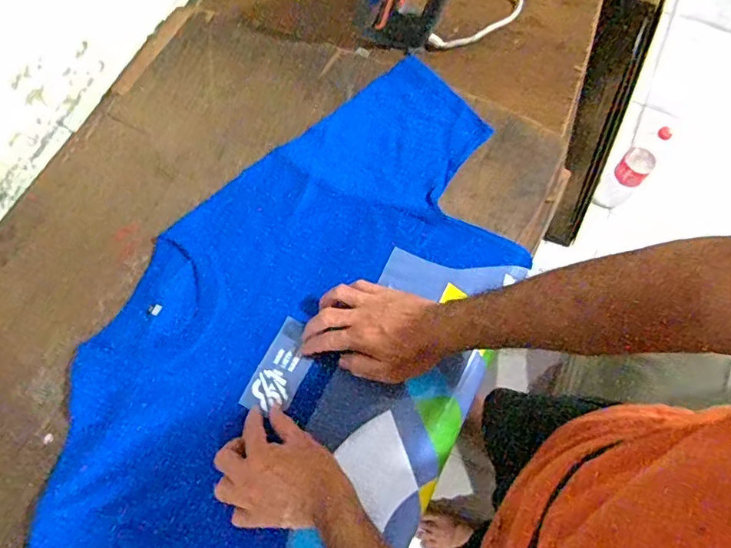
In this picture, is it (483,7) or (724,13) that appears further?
(724,13)

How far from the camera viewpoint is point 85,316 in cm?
64.7

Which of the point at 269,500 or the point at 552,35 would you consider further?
the point at 552,35

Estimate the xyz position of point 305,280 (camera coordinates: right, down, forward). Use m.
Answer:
(-0.073, 0.008, 0.661)

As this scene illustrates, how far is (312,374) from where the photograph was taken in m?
0.618

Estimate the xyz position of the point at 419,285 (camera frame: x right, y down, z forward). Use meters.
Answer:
(0.065, 0.013, 0.652)

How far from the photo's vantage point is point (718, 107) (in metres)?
1.780

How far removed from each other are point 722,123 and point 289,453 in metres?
1.893

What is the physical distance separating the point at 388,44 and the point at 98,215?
460 mm

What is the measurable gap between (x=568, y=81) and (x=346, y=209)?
0.359m

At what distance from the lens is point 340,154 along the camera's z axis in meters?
0.720

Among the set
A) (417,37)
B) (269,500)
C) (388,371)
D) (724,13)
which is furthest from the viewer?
(724,13)

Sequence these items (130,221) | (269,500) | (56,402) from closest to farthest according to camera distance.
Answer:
1. (269,500)
2. (56,402)
3. (130,221)

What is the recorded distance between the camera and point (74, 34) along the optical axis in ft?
2.367

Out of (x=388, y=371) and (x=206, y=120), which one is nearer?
(x=388, y=371)

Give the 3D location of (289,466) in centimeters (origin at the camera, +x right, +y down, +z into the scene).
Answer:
(-7.0, 17.9, 50.4)

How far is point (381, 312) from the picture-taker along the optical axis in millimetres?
575

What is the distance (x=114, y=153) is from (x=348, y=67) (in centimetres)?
34.4

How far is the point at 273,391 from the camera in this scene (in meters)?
0.609

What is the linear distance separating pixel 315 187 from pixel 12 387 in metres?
0.423

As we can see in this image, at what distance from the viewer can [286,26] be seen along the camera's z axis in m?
0.814

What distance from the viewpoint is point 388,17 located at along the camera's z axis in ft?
2.468

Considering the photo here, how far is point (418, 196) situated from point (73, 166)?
18.30 inches
